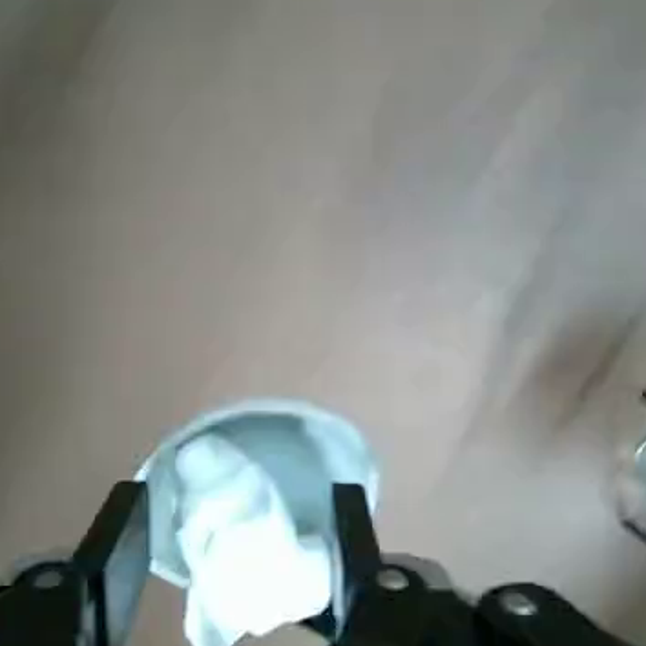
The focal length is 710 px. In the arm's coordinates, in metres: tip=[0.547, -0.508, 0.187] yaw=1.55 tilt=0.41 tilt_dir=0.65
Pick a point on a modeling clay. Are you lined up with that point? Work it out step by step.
Modeling clay: at (241, 553)
Spot straight below the gripper: (243, 518)
Gap right in the picture ~ -0.003 m
Gap up in the picture ~ 0.007 m (as if seen from straight overhead; perspective puts the point's pixel below the landing spot)
Picture right, in the arm's axes = (cos(yaw), sin(yaw)) = (cos(1.55), sin(1.55)) = (0.021, 1.000)
Picture up, in the arm's axes = (-sin(yaw), cos(yaw)) = (-1.000, 0.021)
Move = gap right * picture right + gap up * picture up = -0.003 * (0.021, 1.000) + 0.007 * (-1.000, 0.021) = (-0.007, -0.003) m
New position = tip + move = (0.547, -0.508) + (-0.007, -0.003) = (0.540, -0.511) m
Length of the move = sqrt((-0.007)**2 + (-0.003)**2) = 0.008 m
Lined up (within 0.02 m)? 0.008 < 0.02, so yes
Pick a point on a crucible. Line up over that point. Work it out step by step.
Crucible: at (314, 453)
Spot straight below the gripper: (243, 518)
Gap right in the picture ~ 0.019 m
Gap up in the picture ~ 0.010 m
Picture right, in the arm's axes = (cos(yaw), sin(yaw)) = (cos(1.55), sin(1.55)) = (0.021, 1.000)
Picture up, in the arm's axes = (-sin(yaw), cos(yaw)) = (-1.000, 0.021)
Move = gap right * picture right + gap up * picture up = 0.019 * (0.021, 1.000) + 0.010 * (-1.000, 0.021) = (-0.010, 0.019) m
New position = tip + move = (0.547, -0.508) + (-0.010, 0.019) = (0.537, -0.489) m
Length of the move = sqrt((-0.010)**2 + 0.019**2) = 0.021 m
Lined up already (within 0.02 m)? 0.021 >= 0.02, so no
